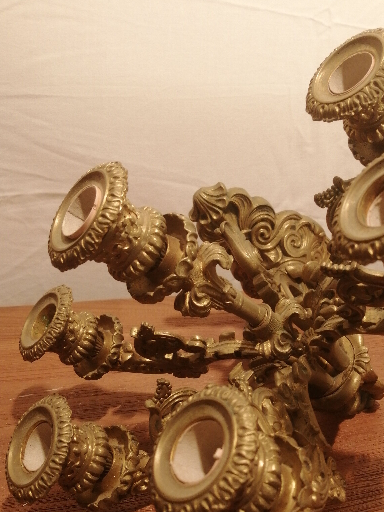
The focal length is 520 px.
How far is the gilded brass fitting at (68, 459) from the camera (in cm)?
27.3
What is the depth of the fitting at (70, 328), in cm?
34.5
